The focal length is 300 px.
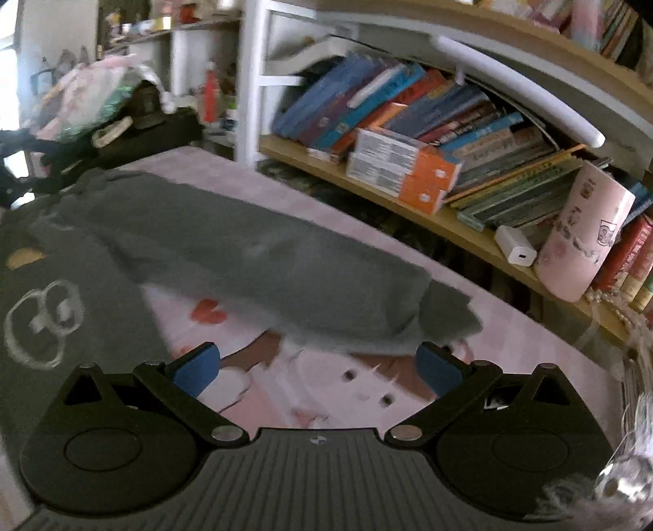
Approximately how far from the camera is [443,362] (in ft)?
0.317

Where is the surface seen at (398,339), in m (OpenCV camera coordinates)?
(0.071, 0.058, 0.248)

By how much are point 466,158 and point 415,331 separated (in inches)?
10.61

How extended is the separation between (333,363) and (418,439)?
195 millimetres

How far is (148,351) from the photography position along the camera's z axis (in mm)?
206

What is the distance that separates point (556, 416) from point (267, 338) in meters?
0.228

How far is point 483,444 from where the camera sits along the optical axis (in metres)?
0.047

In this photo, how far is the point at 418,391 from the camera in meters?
0.229

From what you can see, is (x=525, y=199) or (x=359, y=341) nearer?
(x=359, y=341)

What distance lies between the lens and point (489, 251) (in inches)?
13.59

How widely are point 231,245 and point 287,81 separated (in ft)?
1.176

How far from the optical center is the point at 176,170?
0.497 metres

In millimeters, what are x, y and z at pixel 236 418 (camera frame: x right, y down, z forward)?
(-56, 104, 195)

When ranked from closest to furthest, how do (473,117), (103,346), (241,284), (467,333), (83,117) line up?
1. (103,346)
2. (467,333)
3. (241,284)
4. (473,117)
5. (83,117)

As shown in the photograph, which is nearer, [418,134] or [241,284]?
[241,284]

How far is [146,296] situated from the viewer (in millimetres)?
267

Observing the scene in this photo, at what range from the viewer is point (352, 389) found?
0.226 metres

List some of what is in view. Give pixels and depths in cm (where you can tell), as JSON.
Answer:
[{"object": "pink printed cloth", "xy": [310, 380], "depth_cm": 22.8}, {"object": "pink cylinder", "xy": [580, 245]}]
